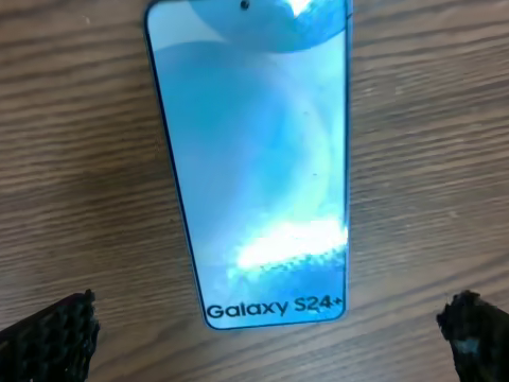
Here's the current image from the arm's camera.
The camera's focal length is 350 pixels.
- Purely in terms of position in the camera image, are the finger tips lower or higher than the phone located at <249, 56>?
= lower
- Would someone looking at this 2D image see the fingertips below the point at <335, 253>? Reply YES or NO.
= YES
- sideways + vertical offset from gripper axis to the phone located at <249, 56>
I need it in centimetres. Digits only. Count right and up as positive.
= (-0.3, 6.1)
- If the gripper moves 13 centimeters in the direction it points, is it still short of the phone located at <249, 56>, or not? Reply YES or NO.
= NO
